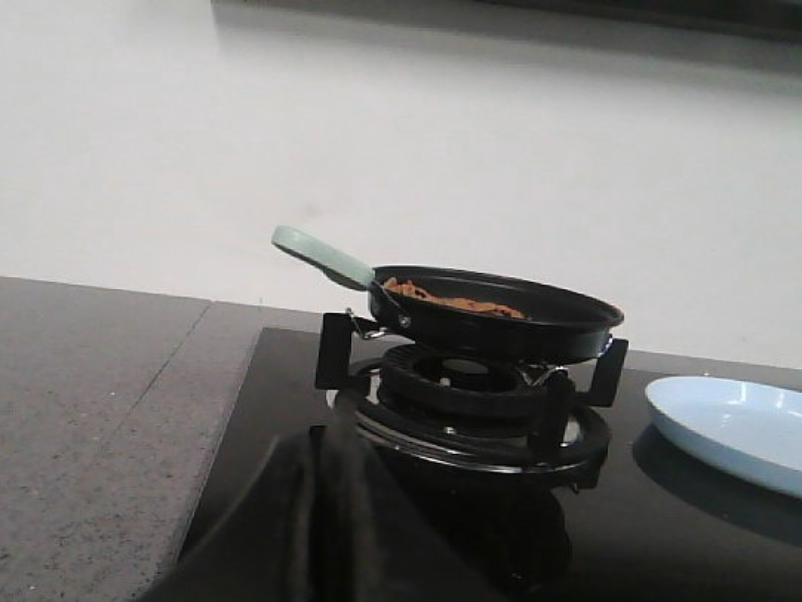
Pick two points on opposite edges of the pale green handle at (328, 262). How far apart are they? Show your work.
True size ≈ 6.2 cm
Edges: (272, 233), (371, 284)
Size in the image = √((371 − 272)² + (284 − 233)²) = 111 px
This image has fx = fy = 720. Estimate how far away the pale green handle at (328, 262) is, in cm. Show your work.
Distance from the camera = focal length × true size ÷ size in the image = 720 × 6.2 ÷ 111 = 40.2 cm
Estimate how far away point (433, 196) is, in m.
0.72
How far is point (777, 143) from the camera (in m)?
0.71
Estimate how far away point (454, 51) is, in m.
0.68
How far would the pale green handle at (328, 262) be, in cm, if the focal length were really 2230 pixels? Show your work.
Distance from the camera = focal length × true size ÷ size in the image = 2230 × 6.2 ÷ 111 = 124.6 cm
